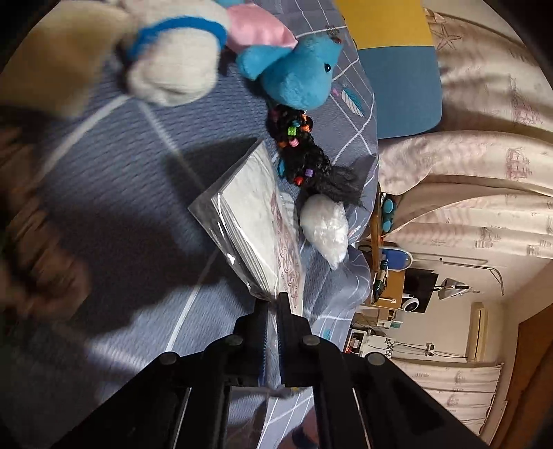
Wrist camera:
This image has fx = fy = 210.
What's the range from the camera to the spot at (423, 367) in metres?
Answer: 1.86 meters
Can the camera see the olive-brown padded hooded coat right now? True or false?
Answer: false
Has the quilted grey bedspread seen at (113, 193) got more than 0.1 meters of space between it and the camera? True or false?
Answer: false
